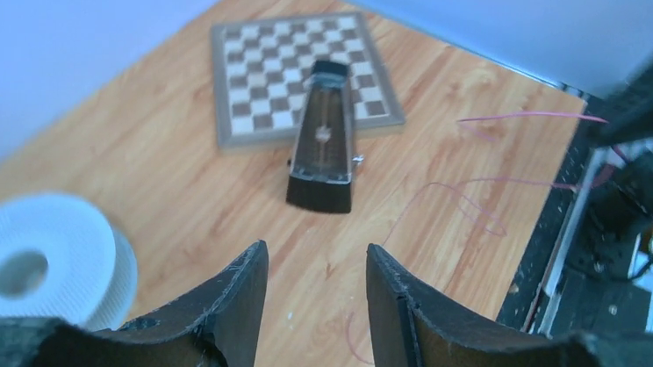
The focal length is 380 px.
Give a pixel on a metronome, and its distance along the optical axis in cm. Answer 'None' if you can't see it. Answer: (322, 140), 43.1 centimeters
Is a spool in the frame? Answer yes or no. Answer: Yes
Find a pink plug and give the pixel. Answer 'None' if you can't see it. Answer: None
